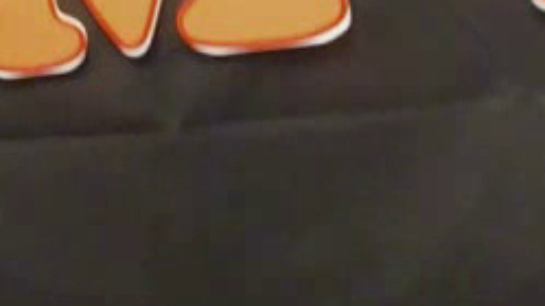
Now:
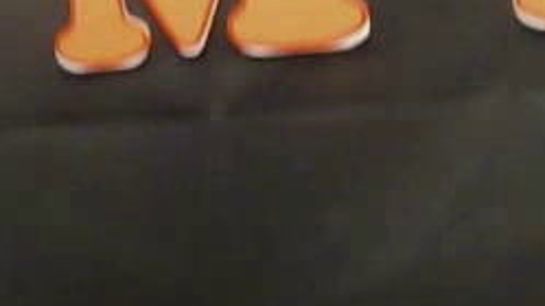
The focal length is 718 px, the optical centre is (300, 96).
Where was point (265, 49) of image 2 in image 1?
[225, 46]
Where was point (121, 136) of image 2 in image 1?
[66, 151]
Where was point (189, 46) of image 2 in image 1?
[133, 45]
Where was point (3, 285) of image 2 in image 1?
out of view
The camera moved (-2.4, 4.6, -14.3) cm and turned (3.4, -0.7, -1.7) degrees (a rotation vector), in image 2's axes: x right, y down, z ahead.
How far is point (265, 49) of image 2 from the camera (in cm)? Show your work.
Match in image 1: (225, 46)
Lens distortion: too large to triangulate
Estimated depth ~ 85.2 cm
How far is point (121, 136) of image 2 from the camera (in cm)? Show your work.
Match in image 1: (66, 151)
Lens distortion: too large to triangulate
Estimated depth ~ 90.1 cm
